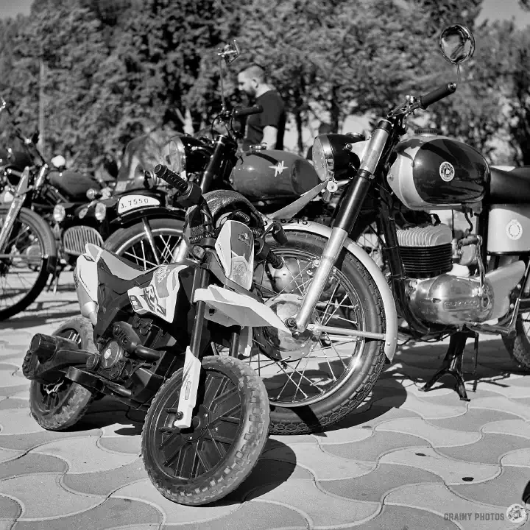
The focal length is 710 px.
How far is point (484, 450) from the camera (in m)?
2.750
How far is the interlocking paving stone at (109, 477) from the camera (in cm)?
243.8
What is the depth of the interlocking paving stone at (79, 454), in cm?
266.8
